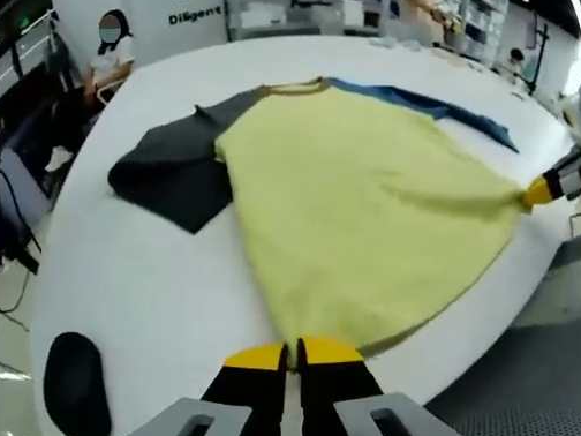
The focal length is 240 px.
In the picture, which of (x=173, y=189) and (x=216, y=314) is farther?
(x=173, y=189)

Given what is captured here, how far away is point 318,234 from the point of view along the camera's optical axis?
19.4cm

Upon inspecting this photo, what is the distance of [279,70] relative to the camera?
496mm

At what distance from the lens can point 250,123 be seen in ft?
1.044

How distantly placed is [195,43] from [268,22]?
82.3 centimetres

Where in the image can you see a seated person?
(108, 50)

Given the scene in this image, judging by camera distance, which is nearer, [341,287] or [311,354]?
[311,354]

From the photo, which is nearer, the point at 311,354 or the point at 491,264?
the point at 311,354

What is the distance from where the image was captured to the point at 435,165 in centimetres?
26.5

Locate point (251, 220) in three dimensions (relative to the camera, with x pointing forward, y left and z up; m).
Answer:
(0.200, 0.032, -0.002)

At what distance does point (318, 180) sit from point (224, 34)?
264.5cm

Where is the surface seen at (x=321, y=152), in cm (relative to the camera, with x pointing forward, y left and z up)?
(27.4, -3.5, 7.5)

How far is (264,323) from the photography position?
0.158 metres

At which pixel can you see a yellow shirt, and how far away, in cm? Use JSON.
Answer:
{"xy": [362, 217], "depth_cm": 20.7}

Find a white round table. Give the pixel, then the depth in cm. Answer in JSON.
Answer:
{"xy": [143, 298], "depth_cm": 16.7}

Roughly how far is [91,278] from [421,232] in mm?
314

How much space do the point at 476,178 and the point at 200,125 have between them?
38.6 centimetres

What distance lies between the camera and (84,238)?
205 millimetres

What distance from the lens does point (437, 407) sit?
107mm

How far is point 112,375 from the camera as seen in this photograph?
0.122m
